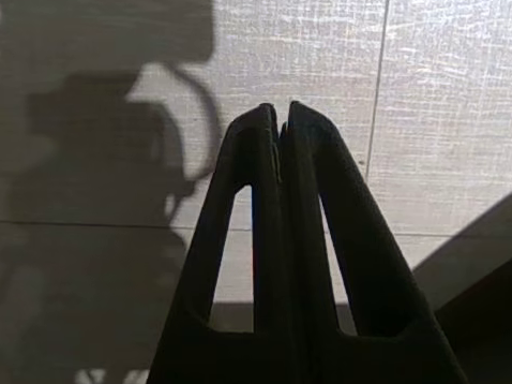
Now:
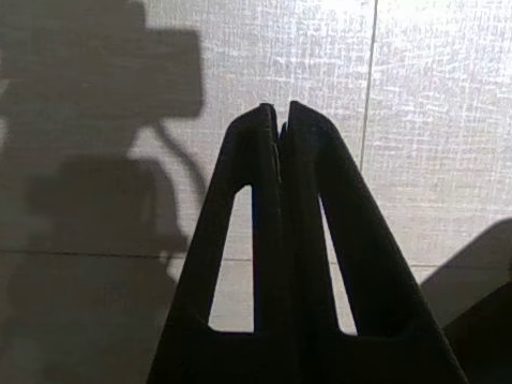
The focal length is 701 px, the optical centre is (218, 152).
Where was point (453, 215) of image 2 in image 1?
[469, 183]
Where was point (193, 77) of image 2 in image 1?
[193, 31]
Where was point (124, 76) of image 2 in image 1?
[116, 37]
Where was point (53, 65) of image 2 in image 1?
[38, 26]
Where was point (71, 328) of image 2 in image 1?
[66, 299]
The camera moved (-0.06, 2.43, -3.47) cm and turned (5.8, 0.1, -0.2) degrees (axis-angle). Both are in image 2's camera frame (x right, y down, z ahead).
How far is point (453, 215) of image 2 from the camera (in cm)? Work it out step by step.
In image 1: (469, 183)
Lens distortion: small
Corrected for the turn = (469, 183) rotated by (-5.8, -0.1, 0.2) degrees = (470, 256)
Parallax in y = 256 - 215 = 41 px
Pixels from centre = 256 - 152 = 104 px
Depth = (focal length * move down - pixels from centre * move ahead) / parallax = (701 * 2.43 - 104 * (-3.47)) / 41 = (1703.43 - (-360.88)) / 41 = 2064.31 / 41 = 50.3 cm
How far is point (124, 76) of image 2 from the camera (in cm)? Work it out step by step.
In image 1: (116, 37)
Lens distortion: small
Corrected for the turn = (116, 37) rotated by (-5.8, -0.1, 0.2) degrees = (116, 109)
Parallax in y = 109 - 76 = 33 px
Pixels from centre = 109 - 152 = -43 px
Depth = (focal length * move down - pixels from centre * move ahead) / parallax = (701 * 2.43 - (-43) * (-3.47)) / 33 = (1703.43 - 149.21) / 33 = 1554.22 / 33 = 47.1 cm
